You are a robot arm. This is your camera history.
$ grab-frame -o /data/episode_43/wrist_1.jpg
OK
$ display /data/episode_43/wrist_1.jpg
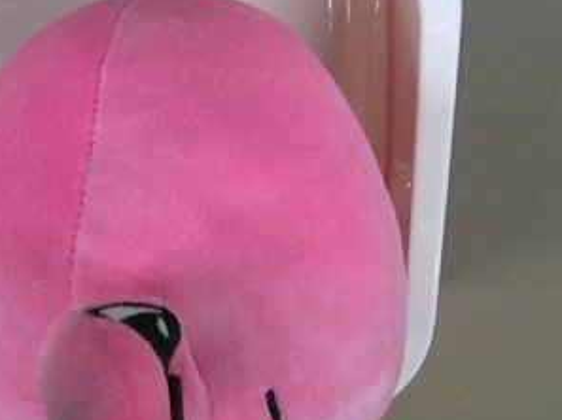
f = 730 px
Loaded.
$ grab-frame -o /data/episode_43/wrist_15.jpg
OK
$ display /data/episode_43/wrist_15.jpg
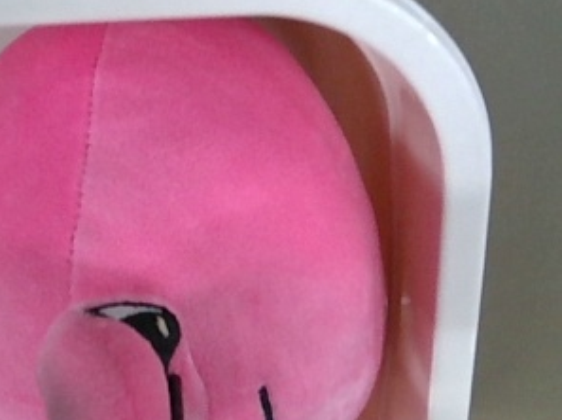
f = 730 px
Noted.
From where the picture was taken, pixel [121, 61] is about 19.1 cm away.
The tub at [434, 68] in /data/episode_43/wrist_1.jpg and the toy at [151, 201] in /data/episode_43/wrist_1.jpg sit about 11.3 cm from each other.
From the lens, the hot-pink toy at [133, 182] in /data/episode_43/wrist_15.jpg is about 17.4 cm away.
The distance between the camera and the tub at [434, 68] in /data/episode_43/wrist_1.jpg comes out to 23.8 cm.
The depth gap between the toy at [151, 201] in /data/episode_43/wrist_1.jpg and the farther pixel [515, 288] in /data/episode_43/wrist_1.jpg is 29.4 cm.
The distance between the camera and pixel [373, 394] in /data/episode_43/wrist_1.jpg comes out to 18.3 cm.
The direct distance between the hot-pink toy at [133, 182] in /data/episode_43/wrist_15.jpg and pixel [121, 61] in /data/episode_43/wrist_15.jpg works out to 3.8 cm.
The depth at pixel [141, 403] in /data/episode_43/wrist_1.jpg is 11.5 cm.
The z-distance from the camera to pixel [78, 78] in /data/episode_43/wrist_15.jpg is 18.9 cm.
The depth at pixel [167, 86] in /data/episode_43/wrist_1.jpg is 18.1 cm.
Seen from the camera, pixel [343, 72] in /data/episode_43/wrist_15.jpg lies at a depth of 27.0 cm.
